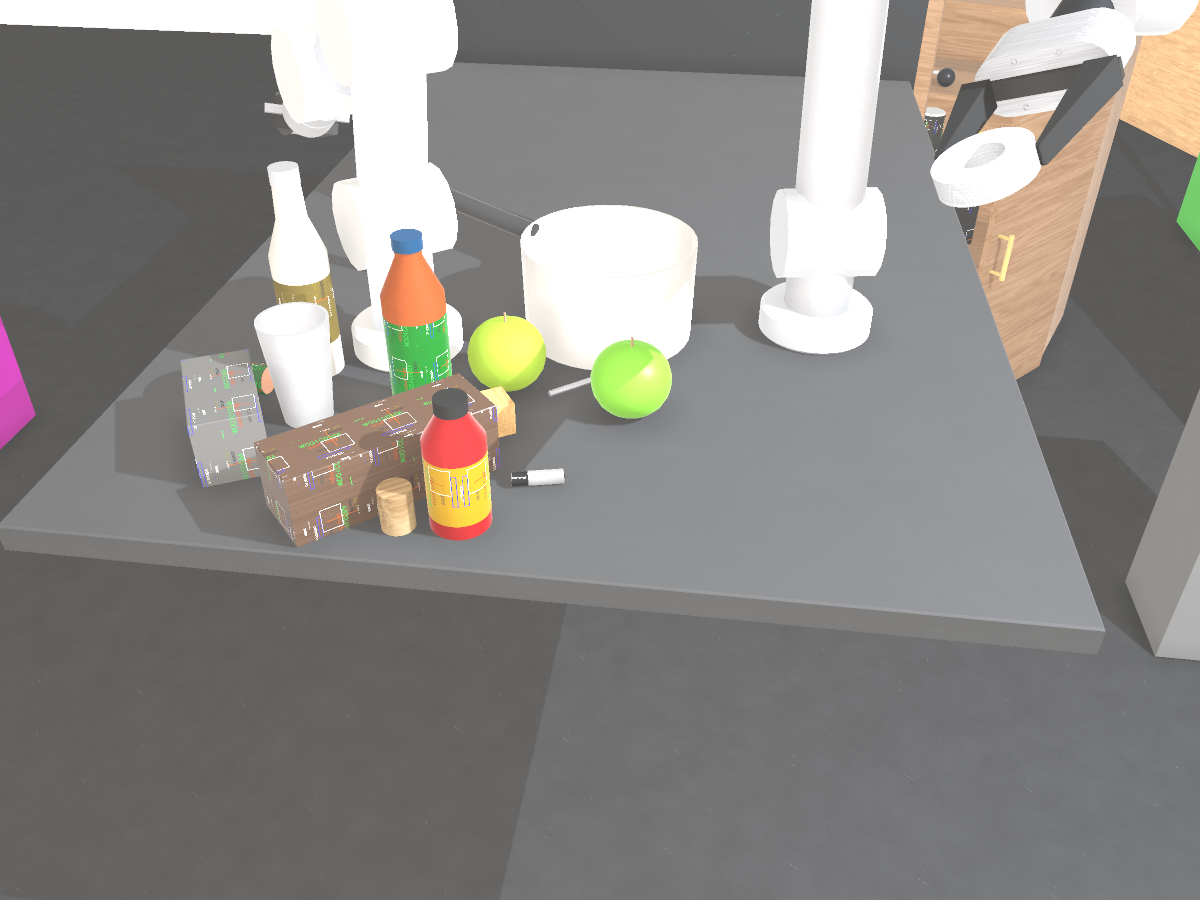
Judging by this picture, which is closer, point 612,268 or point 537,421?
point 537,421

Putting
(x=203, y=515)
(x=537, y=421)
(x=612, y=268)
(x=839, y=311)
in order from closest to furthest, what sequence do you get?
(x=203, y=515) → (x=537, y=421) → (x=839, y=311) → (x=612, y=268)

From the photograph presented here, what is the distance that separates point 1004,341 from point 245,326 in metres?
1.904

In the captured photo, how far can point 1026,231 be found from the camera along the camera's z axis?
2374mm

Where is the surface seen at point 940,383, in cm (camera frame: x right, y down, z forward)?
(37.4, -7.3, 116.6)

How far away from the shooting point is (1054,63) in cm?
79.4

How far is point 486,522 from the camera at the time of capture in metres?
0.952

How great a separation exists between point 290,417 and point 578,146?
891 millimetres

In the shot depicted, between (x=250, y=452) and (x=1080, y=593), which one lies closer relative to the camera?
(x=1080, y=593)

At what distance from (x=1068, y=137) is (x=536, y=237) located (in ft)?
2.118

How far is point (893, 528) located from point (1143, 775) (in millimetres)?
1066

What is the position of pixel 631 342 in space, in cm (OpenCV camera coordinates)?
(3.2, -10.8, 107.1)

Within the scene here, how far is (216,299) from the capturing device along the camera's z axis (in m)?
1.323

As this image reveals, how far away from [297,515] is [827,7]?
27.96 inches

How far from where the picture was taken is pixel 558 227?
1.270 meters

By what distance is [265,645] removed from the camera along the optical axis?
1938 millimetres

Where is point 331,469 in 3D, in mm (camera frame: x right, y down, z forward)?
(-231, 17, 916)

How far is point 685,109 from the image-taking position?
6.382ft

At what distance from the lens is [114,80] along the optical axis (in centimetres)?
480.2

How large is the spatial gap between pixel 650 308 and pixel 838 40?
0.328m

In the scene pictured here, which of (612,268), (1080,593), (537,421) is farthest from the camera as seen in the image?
(612,268)

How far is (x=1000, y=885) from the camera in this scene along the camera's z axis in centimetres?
155.0

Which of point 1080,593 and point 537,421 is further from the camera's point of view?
point 537,421
